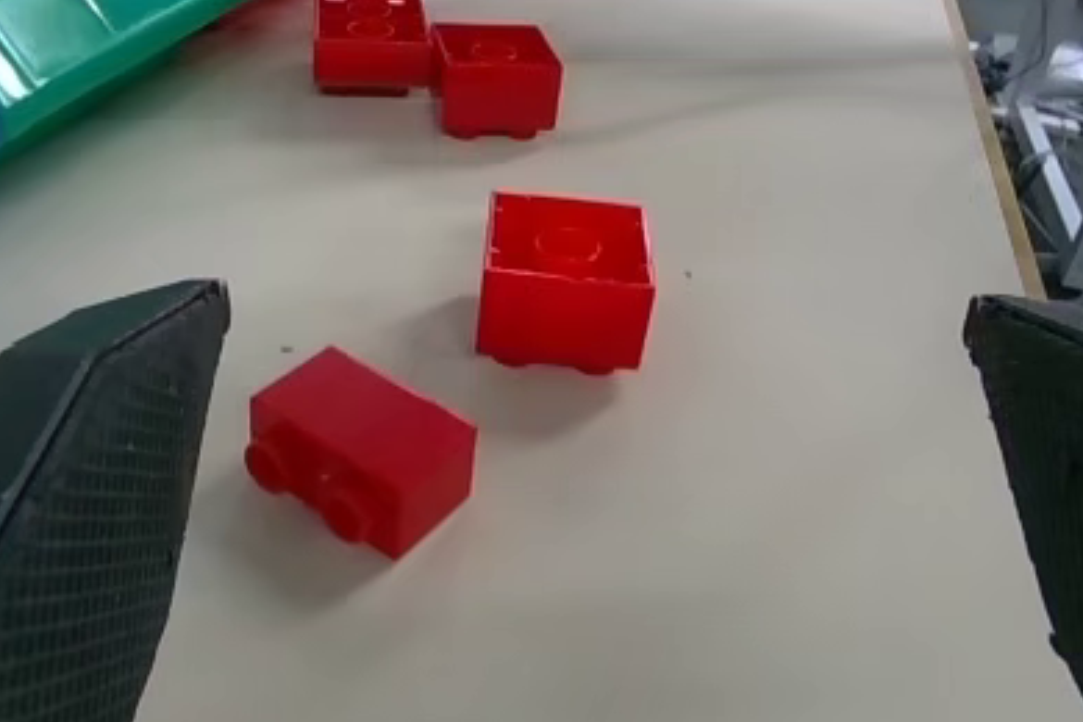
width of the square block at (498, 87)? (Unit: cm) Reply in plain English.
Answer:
Roughly 3.4 cm.
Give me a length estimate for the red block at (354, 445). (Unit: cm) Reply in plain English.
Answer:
It's about 3.7 cm long.
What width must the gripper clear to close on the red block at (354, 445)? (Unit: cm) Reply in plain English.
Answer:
About 2.4 cm.
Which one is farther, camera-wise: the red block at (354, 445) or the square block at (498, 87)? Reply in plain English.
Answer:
The square block is more distant.
